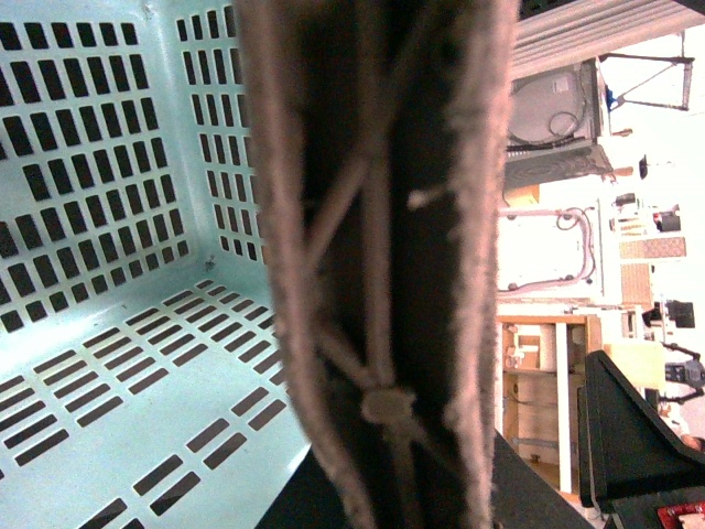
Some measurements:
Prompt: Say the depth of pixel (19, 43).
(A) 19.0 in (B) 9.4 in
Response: (B)

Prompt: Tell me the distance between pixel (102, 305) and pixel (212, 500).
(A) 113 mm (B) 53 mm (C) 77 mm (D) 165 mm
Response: (D)

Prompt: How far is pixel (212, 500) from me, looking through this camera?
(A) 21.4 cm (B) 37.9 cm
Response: (A)

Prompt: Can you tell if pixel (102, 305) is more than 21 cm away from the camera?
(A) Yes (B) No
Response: (A)

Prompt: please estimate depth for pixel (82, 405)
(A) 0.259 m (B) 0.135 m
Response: (A)

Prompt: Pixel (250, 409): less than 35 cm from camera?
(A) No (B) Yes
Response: (B)

